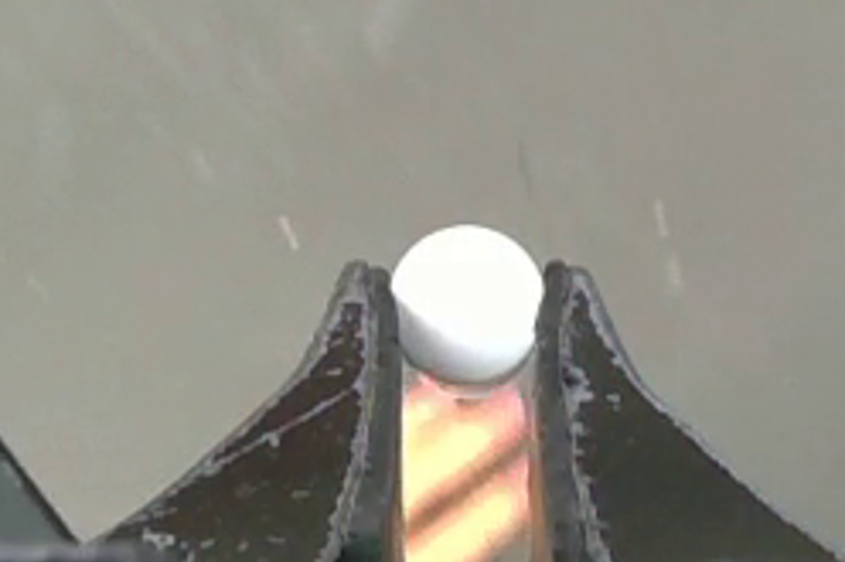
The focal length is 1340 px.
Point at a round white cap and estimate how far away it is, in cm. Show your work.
Pixel: (468, 298)
Endpoints: (400, 309), (536, 309)
Apparent span = 536 - 400 = 136 px
Real span ≈ 1.3 cm
Depth = focal length × real span / apparent span = 1340 × 1.3 / 136 = 12.8 cm
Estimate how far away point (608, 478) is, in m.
0.088
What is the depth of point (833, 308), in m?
0.373
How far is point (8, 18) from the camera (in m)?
0.432
